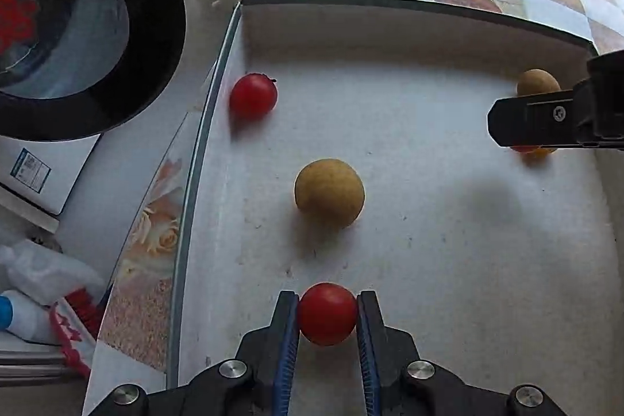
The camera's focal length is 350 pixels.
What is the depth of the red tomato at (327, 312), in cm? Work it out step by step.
True size ≈ 2.1 cm
Endpoints: (327, 282), (327, 345)
Size in the image = 345 − 282 = 63 px
Distance from the camera = focal length × true size ÷ size in the image = 350 × 2.1 ÷ 63 = 11.7 cm
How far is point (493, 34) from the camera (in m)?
0.17
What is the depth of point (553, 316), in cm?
13.2
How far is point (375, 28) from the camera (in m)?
0.17
